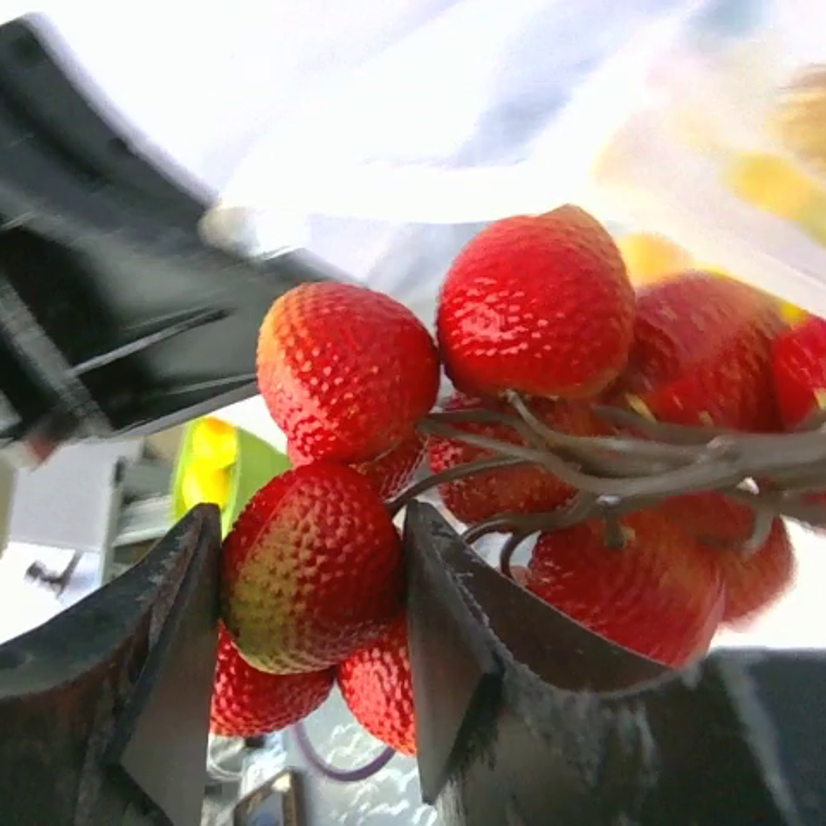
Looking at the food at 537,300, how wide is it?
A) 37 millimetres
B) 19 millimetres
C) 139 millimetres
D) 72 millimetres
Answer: A
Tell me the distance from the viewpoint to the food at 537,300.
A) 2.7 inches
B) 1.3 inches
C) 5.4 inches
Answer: C
